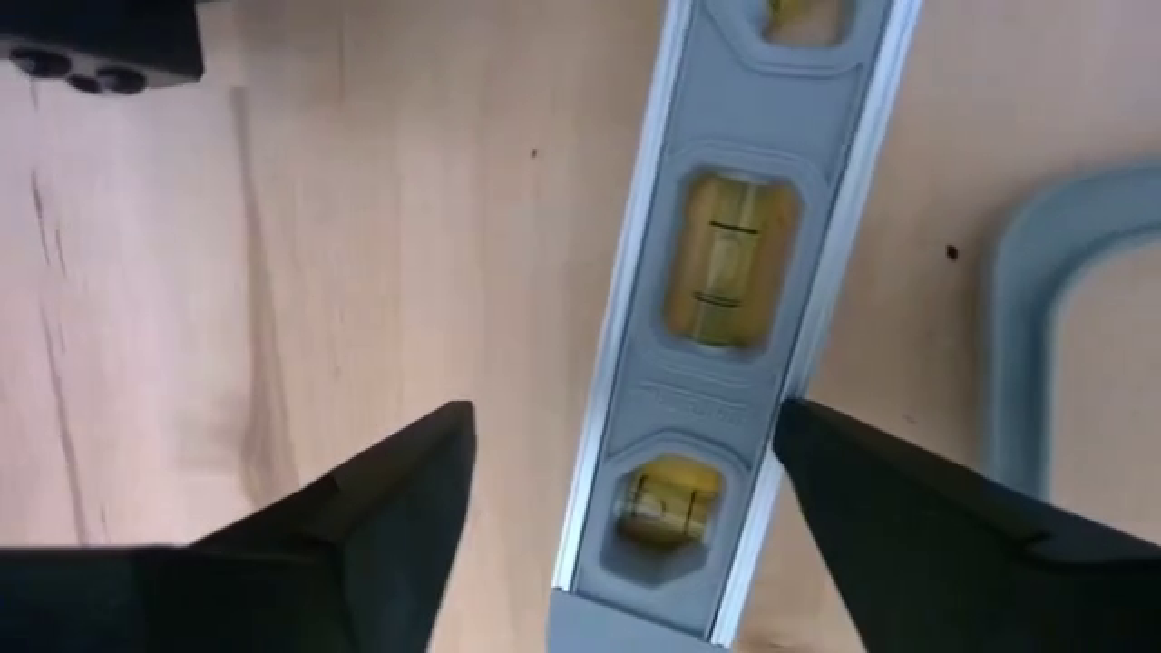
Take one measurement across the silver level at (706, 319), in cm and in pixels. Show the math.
True size ~ 3.7 cm
Edges: (609, 300), (821, 343)
Size in the image = sqrt((821 - 609)**2 + (343 - 300)**2) = 216 px
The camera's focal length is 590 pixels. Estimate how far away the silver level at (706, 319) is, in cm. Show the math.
Distance from the camera = focal length * true size / size in the image = 590 * 3.7 / 216 = 10.1 cm
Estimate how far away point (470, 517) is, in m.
0.144
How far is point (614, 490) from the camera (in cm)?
11.2
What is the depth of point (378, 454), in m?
0.082
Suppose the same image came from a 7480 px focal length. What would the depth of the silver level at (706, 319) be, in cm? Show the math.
Distance from the camera = focal length * true size / size in the image = 7480 * 3.7 / 216 = 128.1 cm
